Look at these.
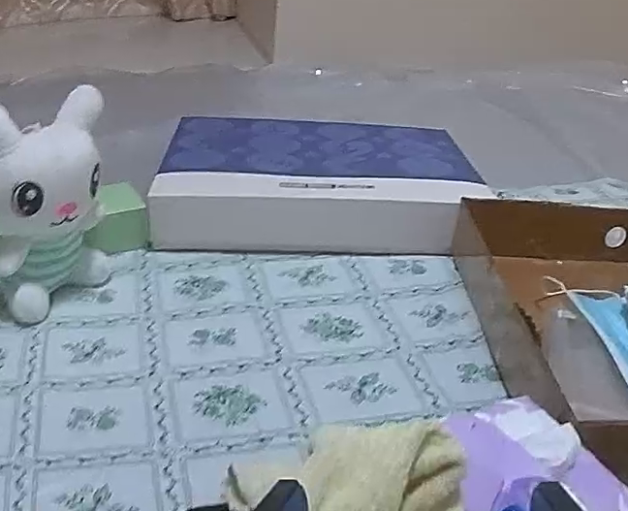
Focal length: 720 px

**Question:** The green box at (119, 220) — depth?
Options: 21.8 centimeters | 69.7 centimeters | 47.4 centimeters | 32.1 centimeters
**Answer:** 69.7 centimeters

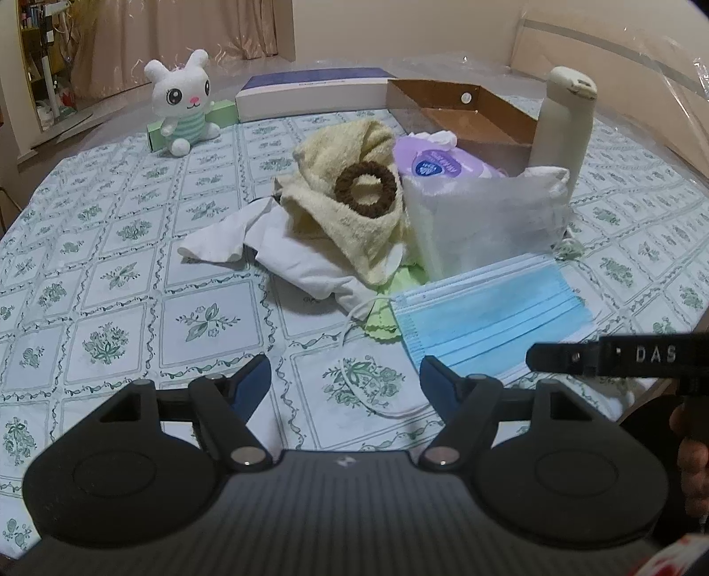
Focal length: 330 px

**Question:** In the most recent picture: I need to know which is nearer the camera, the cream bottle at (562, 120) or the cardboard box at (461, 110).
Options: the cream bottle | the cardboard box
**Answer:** the cream bottle

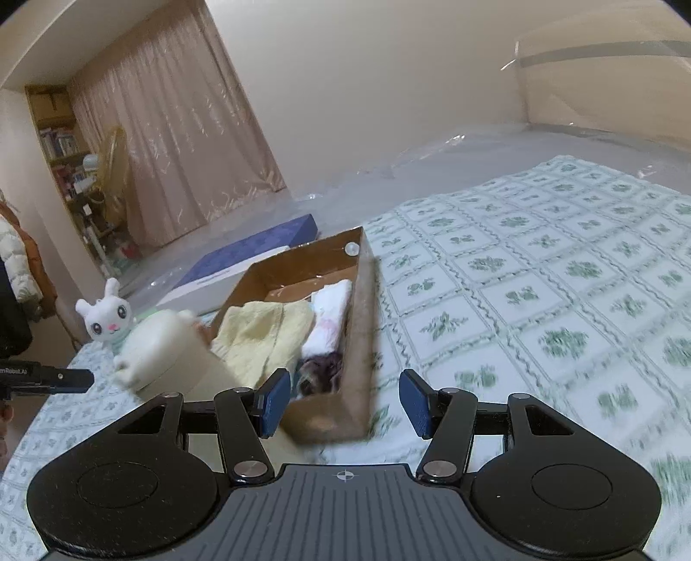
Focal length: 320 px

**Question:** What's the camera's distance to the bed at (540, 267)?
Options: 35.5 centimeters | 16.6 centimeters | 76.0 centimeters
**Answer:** 35.5 centimeters

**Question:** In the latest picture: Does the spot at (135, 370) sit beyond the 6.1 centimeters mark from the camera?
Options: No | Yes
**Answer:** Yes

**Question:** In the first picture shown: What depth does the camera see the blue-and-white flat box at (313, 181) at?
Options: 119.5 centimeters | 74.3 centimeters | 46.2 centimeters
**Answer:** 74.3 centimeters

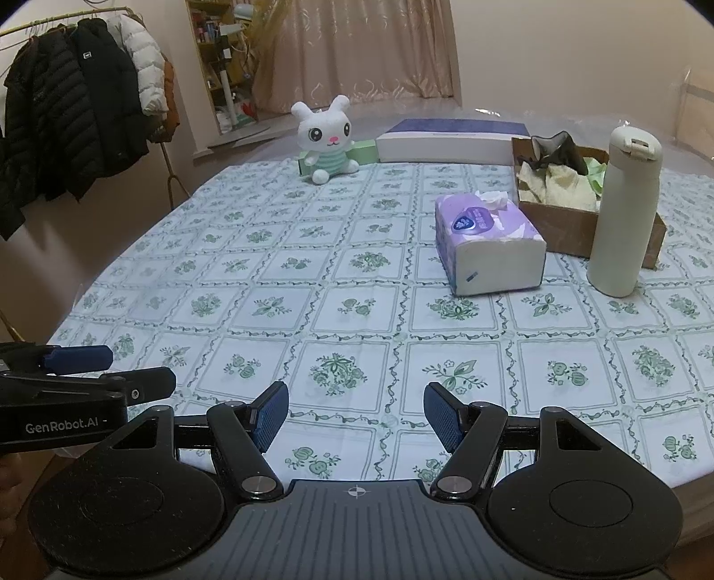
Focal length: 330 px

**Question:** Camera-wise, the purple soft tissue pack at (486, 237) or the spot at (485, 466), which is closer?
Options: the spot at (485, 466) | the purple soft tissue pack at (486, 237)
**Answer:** the spot at (485, 466)

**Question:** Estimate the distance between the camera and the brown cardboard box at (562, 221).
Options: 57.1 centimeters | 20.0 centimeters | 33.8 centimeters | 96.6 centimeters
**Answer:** 33.8 centimeters

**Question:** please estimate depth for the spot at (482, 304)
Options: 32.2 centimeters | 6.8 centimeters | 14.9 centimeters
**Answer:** 32.2 centimeters

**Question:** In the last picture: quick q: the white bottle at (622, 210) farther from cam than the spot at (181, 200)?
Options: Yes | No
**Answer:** No

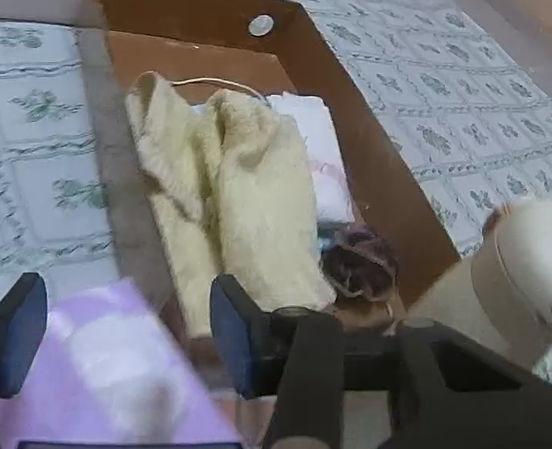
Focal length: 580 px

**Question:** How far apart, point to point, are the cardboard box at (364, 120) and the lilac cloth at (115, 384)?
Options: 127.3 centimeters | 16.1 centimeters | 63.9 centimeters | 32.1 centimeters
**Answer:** 32.1 centimeters

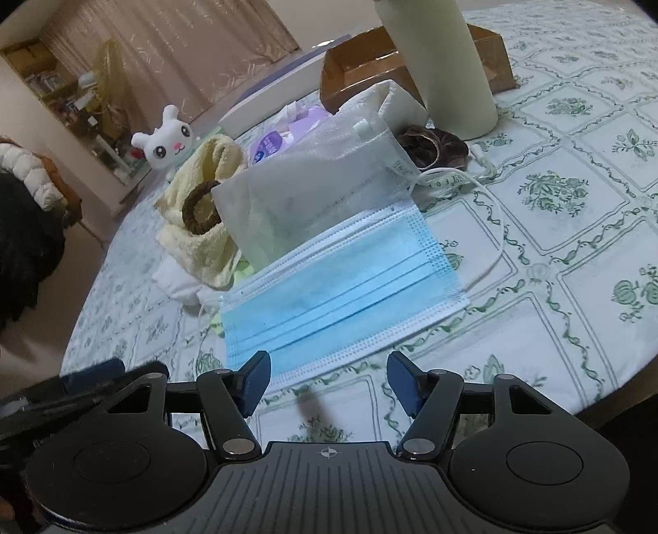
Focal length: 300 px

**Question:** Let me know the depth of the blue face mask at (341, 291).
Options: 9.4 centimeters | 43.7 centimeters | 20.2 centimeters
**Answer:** 20.2 centimeters

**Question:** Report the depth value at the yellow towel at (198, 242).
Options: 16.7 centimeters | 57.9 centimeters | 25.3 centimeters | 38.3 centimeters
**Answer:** 25.3 centimeters

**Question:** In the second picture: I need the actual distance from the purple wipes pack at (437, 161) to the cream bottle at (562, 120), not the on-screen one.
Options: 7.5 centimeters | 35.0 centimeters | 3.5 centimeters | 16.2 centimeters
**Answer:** 16.2 centimeters

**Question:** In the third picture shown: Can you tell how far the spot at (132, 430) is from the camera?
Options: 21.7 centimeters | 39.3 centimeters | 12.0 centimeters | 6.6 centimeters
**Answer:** 6.6 centimeters

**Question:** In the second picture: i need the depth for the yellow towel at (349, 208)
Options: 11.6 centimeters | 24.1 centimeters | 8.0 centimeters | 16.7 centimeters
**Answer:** 24.1 centimeters

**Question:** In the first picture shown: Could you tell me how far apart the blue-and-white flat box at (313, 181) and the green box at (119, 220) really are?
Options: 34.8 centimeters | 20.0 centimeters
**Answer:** 20.0 centimeters

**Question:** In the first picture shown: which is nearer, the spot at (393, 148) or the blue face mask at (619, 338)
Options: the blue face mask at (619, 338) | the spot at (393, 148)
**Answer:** the blue face mask at (619, 338)

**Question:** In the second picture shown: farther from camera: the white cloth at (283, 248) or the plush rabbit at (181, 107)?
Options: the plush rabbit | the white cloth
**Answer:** the plush rabbit

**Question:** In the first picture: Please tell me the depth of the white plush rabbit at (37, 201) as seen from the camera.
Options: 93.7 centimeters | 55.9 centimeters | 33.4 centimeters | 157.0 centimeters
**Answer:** 55.9 centimeters

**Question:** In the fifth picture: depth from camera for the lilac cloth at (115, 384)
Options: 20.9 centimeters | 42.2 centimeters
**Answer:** 20.9 centimeters

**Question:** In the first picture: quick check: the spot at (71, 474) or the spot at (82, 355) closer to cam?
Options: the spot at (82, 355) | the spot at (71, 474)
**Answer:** the spot at (71, 474)

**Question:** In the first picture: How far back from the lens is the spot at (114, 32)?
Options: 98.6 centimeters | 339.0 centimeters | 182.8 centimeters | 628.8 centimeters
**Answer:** 182.8 centimeters

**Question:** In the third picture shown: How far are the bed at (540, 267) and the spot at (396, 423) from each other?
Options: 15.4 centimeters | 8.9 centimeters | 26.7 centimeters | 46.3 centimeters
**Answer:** 26.7 centimeters

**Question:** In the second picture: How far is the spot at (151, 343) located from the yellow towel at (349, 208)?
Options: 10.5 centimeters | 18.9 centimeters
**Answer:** 18.9 centimeters

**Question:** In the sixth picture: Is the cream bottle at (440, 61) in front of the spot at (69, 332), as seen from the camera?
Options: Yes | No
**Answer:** Yes

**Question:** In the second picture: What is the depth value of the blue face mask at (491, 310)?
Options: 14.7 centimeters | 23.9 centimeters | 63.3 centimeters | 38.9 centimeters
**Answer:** 23.9 centimeters

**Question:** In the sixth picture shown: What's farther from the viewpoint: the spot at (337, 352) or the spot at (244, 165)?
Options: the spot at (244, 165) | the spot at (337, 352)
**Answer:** the spot at (244, 165)

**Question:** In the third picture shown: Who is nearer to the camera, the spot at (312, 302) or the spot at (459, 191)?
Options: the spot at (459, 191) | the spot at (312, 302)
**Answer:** the spot at (312, 302)

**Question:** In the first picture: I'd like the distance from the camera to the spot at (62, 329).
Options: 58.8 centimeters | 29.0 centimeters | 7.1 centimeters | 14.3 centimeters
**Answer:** 58.8 centimeters

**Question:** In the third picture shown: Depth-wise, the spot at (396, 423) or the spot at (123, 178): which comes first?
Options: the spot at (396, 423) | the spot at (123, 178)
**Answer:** the spot at (396, 423)

